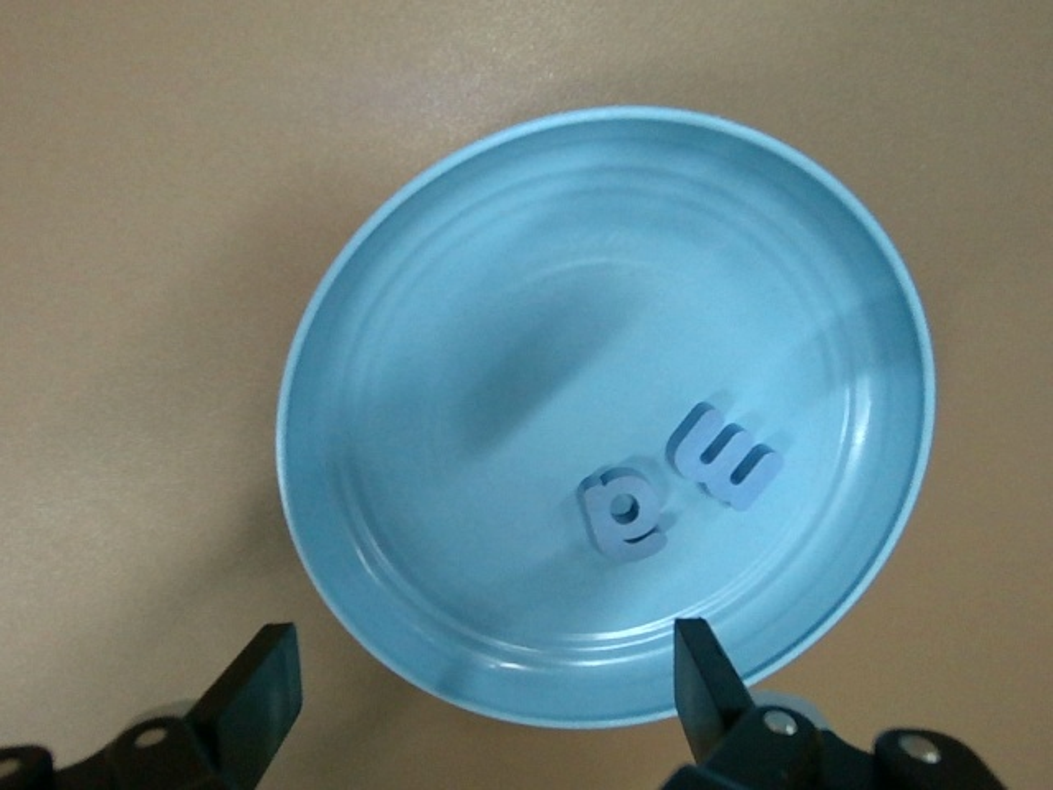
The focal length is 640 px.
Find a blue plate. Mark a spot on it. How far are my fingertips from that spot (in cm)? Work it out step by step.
Where the fingertips would meet: at (488, 629), depth ≈ 16.4 cm
Blue plate: at (354, 509), depth ≈ 20.2 cm
Ahead = object depth − fingertip depth = 20.2 − 16.4 = 3.8 cm
Right of the fingertips ≈ -4.5 cm
Down from the fingertips ≈ -2.4 cm
Distance = √(ahead² + right² + down²) = √(3.8² + (-4.5)² + (-2.4)²) = 6.4 cm
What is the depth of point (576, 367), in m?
0.202
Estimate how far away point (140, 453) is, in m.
0.202
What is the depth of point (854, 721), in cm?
26.2
